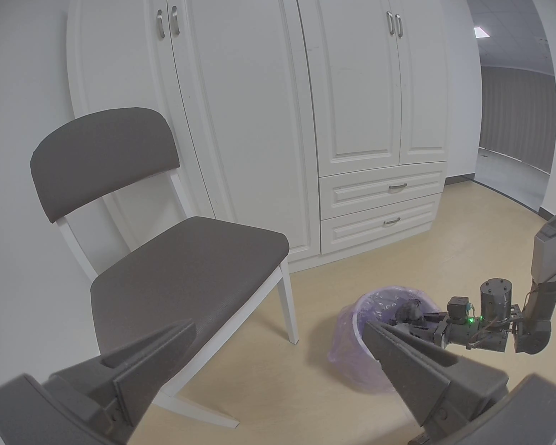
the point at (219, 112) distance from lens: 20 in
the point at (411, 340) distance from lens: 2 in
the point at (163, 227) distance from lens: 24 in
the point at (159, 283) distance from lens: 12 in
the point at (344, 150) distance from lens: 25 in
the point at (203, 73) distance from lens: 17 in
